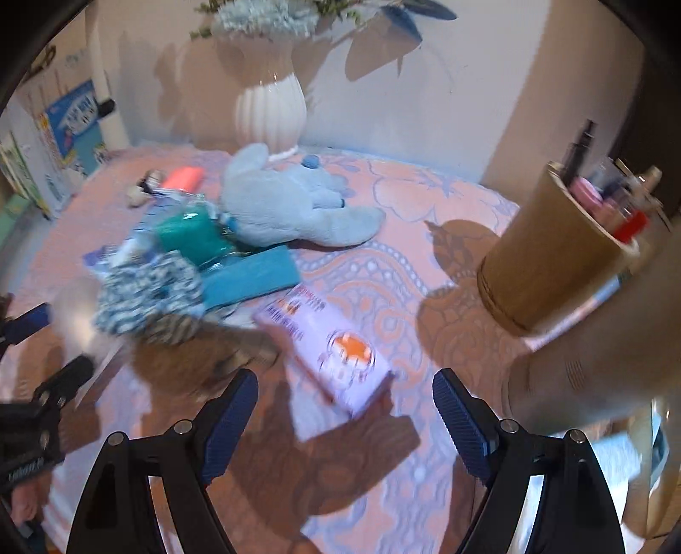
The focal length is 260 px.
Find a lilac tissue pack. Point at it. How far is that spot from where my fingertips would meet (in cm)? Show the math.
Where the fingertips would meet: pixel (345, 373), depth ~ 12.9 cm
Lilac tissue pack: pixel (328, 345), depth ~ 14.4 cm
Forward = object depth - fingertip depth = 14.4 - 12.9 = 1.5 cm
Right of the fingertips ~ -0.9 cm
Down from the fingertips ~ -1.2 cm
Total distance = sqrt(forward**2 + right**2 + down**2) = sqrt(1.5**2 + (-0.9)**2 + (-1.2)**2) = 2.1 cm
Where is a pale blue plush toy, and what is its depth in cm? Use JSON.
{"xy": [290, 205], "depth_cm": 17.3}
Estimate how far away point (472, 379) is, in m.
0.160
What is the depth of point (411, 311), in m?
0.185
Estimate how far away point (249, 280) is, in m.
0.170
